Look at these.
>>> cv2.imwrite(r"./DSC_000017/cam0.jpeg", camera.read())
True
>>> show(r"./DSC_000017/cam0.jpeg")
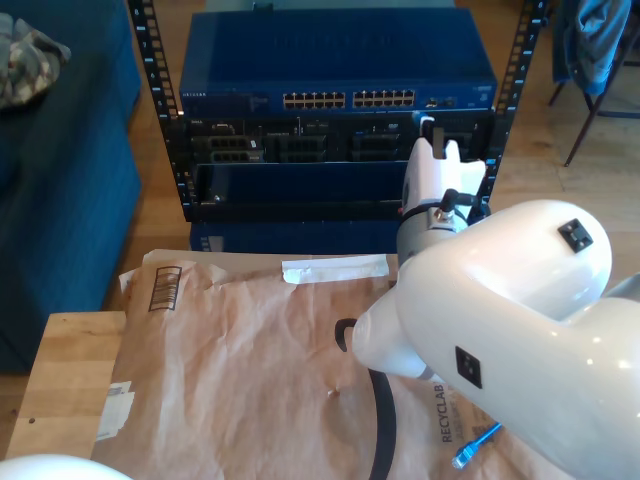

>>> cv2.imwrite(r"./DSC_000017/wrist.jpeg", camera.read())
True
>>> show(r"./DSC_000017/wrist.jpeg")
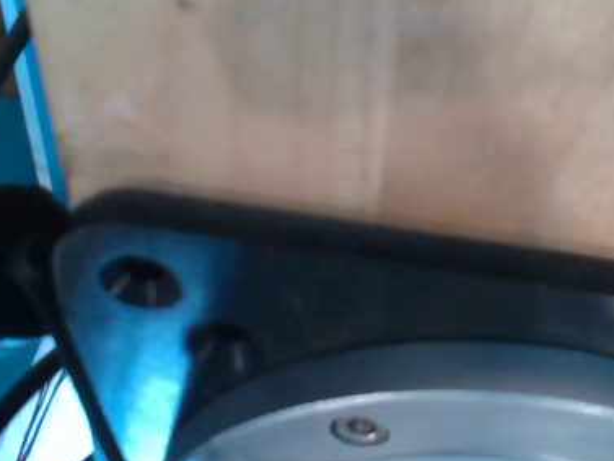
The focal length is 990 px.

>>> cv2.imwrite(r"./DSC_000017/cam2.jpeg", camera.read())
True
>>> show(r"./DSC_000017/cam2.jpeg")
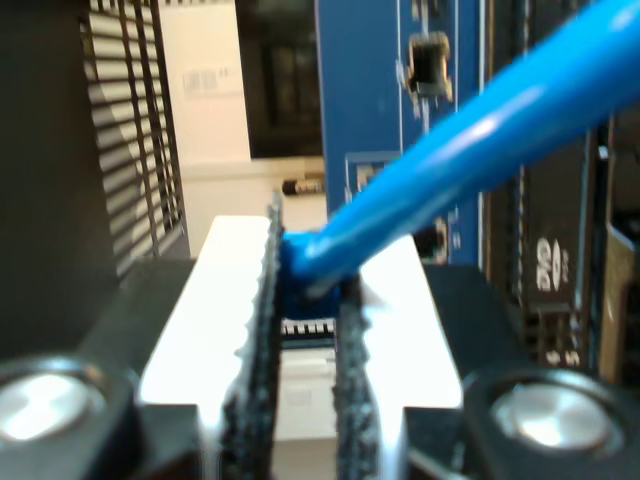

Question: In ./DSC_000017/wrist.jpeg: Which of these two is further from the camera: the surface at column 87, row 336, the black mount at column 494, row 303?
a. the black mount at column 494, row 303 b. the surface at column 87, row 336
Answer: b

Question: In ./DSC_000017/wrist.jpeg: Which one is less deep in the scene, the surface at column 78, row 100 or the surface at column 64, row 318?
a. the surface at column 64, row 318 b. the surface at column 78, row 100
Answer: b

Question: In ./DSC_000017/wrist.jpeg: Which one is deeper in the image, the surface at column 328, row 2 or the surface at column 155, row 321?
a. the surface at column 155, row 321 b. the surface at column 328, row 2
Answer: a

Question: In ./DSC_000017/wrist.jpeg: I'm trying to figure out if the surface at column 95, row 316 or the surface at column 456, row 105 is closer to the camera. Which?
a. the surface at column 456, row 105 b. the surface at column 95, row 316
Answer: a

